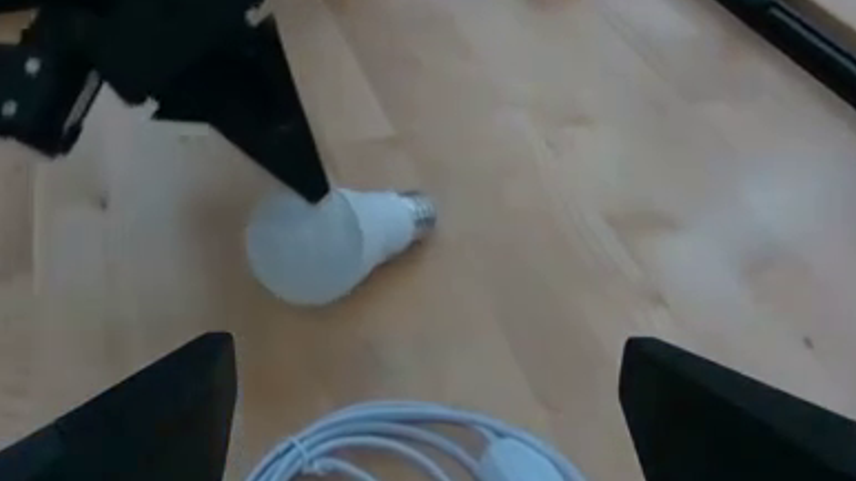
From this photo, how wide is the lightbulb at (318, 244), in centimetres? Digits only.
4.9

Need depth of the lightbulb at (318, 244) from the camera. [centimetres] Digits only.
32.6

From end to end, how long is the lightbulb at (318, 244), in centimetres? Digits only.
8.0

